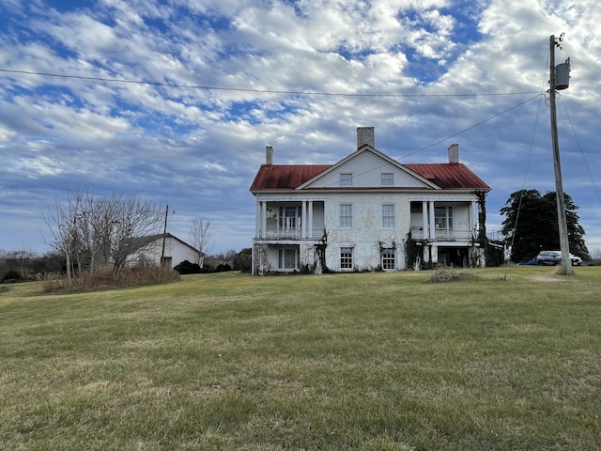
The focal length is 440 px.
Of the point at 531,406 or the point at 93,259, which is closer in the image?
the point at 531,406

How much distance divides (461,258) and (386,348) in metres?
29.6

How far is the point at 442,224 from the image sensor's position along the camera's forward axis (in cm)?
3462

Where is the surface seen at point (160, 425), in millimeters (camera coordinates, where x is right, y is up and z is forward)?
(-1270, -1806, 4000)

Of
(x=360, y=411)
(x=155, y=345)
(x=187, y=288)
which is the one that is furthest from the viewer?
(x=187, y=288)

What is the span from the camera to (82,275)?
28219 mm

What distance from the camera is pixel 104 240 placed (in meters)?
33.8

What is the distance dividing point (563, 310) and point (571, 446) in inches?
282

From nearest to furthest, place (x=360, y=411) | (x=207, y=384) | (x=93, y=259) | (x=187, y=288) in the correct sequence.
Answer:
(x=360, y=411), (x=207, y=384), (x=187, y=288), (x=93, y=259)

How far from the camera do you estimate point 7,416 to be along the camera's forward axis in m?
4.29

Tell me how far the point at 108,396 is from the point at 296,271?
2868cm

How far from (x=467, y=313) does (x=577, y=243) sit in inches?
2204

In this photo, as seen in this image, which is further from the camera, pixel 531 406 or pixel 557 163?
pixel 557 163

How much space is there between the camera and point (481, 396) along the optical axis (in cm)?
454

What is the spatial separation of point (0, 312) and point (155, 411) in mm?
14534

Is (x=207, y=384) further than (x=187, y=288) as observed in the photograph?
No

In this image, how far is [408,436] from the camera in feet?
12.0

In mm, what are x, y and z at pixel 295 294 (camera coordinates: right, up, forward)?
(-164, -2192, 14039)

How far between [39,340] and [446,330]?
753cm

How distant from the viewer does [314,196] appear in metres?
33.1

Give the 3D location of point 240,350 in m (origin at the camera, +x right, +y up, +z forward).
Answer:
(-0.91, -1.92, 6.77)

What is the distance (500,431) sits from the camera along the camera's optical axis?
146 inches

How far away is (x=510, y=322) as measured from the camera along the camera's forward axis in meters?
8.40
